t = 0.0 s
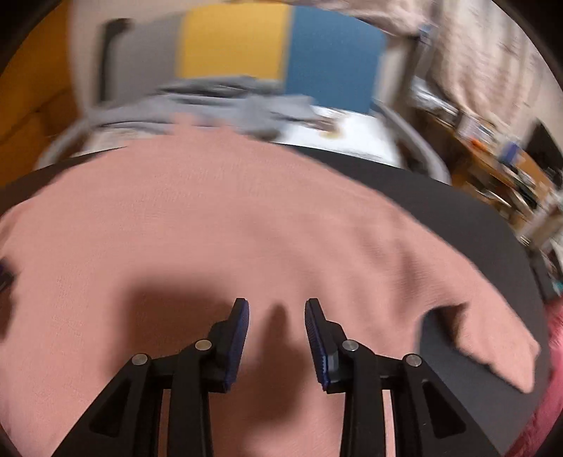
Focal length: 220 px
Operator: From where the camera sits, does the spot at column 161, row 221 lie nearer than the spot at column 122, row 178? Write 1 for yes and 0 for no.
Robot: 1
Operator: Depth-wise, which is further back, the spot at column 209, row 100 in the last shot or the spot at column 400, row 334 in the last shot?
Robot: The spot at column 209, row 100 in the last shot.
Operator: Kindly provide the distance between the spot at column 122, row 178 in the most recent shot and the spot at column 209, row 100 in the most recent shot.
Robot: 0.492 m.
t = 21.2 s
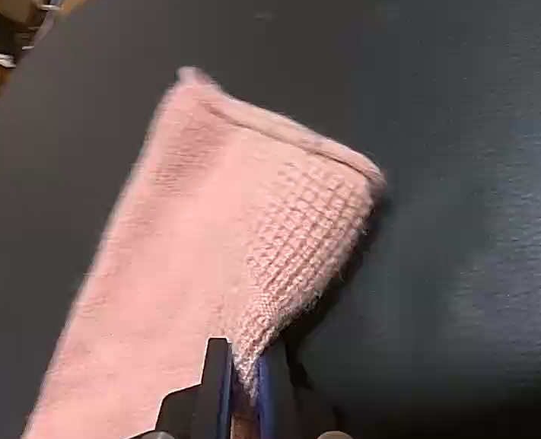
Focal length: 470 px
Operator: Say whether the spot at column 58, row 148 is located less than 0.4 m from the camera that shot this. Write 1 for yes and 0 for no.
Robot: 1
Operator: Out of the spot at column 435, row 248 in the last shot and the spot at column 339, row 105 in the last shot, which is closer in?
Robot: The spot at column 435, row 248 in the last shot.
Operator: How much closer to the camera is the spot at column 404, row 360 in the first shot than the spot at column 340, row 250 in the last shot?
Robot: 0.066 m.
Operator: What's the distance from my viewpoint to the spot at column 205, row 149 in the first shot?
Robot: 0.248 m.
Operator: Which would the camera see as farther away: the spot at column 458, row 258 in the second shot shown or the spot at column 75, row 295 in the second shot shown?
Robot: The spot at column 75, row 295 in the second shot shown.
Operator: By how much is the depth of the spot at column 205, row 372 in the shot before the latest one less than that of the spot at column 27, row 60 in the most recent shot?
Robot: 0.319 m.
